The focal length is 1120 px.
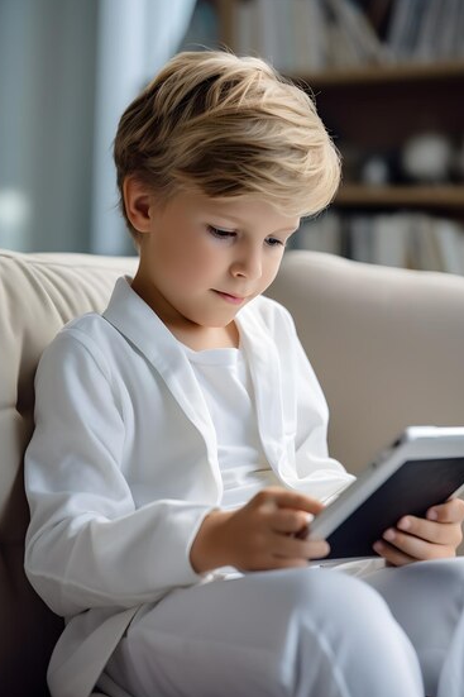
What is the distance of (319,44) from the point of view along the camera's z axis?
288 cm

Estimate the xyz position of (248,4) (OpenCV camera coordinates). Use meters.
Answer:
(0.04, -0.90, 2.93)

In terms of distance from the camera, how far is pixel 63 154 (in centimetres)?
284

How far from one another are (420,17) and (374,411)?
1.71 meters

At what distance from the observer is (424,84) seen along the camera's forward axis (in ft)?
9.51

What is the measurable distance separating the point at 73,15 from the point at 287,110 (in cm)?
186

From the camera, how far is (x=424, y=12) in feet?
9.03

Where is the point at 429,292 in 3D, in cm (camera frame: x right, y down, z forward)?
(24, -7, 138)

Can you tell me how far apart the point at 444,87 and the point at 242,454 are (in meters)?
1.95

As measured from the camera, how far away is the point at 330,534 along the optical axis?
905 millimetres

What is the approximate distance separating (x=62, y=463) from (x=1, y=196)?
5.86 ft

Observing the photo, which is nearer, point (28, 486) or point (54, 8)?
point (28, 486)

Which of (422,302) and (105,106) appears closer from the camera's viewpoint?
(422,302)

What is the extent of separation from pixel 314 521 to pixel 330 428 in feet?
1.68

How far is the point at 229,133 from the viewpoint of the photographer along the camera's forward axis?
1083mm

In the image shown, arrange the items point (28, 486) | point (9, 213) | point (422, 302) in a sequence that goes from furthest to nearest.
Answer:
1. point (9, 213)
2. point (422, 302)
3. point (28, 486)

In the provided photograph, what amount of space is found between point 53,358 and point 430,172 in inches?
73.0

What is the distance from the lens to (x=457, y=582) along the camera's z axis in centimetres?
101

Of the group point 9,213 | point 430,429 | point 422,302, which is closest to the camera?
point 430,429

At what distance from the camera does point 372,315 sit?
138 centimetres

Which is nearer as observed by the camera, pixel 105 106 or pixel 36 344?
pixel 36 344

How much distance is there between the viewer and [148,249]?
1.18 meters

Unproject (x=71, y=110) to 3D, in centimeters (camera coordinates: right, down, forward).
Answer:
(-41, -60, 284)
